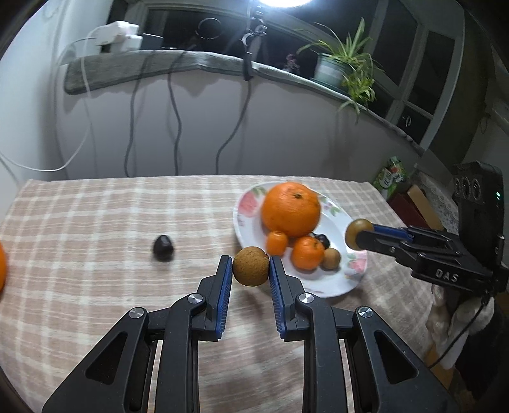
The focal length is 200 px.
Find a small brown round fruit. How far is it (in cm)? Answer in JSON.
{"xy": [250, 266], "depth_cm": 12.0}
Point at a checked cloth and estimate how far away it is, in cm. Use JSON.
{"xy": [95, 222], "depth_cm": 18.1}
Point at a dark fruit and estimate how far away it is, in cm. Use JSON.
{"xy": [163, 248], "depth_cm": 17.4}
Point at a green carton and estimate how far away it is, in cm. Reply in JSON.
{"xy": [390, 178], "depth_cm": 70.8}
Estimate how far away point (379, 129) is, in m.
0.579
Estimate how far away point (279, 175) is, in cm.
60.0
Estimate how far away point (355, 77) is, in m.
0.358
